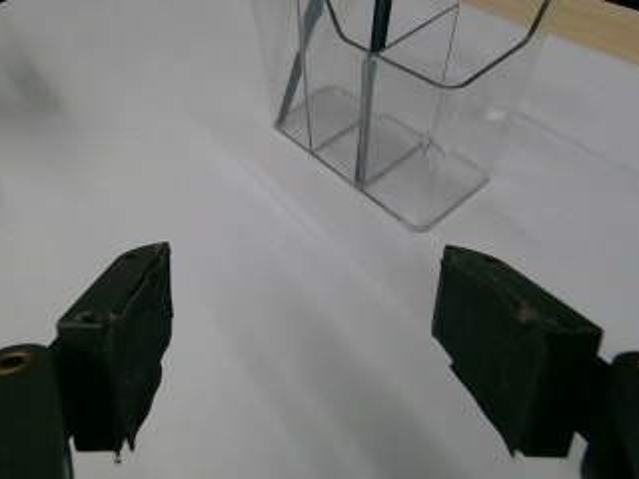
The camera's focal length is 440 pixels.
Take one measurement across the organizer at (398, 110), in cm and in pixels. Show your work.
True span ≈ 13.4 cm
Edges: (272, 114), (512, 114)
Span in pixels = 512 - 272 = 240 px
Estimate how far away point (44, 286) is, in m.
0.243
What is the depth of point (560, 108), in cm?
25.6
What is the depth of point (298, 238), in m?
0.231
